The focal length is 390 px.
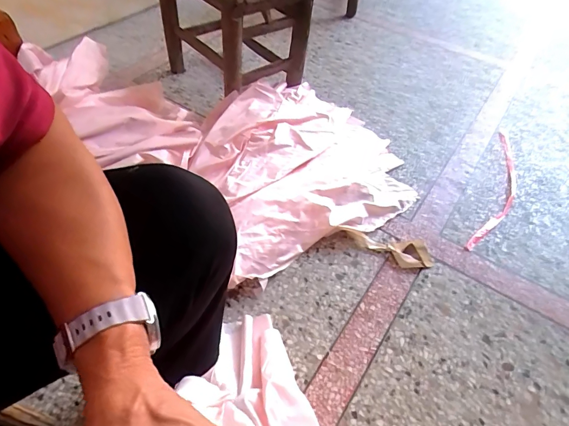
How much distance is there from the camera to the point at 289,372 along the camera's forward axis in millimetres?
610

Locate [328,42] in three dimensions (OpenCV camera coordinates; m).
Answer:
(0.147, -0.563, 1.282)

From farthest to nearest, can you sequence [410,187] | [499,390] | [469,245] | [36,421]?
[410,187] → [469,245] → [499,390] → [36,421]

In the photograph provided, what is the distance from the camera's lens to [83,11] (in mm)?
1238

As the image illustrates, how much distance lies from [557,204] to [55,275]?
104.0 cm

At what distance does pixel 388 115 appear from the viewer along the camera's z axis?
42.91 inches

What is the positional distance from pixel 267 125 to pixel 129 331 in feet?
2.46

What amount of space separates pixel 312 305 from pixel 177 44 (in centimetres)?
85.4

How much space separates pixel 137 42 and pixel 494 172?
1138mm

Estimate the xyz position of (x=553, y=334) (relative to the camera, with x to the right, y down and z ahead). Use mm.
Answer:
(498, 226, 719)

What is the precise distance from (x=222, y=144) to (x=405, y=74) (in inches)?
27.44

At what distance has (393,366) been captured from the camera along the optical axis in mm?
669

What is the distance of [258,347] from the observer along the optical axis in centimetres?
64.3

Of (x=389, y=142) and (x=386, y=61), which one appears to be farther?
(x=386, y=61)

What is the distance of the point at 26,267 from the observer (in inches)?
10.40

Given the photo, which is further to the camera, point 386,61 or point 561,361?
point 386,61

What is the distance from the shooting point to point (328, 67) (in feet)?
3.94

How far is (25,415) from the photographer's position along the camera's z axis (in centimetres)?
52.9

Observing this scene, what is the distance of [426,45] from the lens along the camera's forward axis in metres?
1.34

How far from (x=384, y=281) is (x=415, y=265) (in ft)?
0.25

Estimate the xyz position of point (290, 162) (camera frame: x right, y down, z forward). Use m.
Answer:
(0.015, -0.114, 0.882)

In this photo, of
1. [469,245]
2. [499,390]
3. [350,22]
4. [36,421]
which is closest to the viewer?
[36,421]

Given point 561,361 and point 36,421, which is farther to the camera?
point 561,361
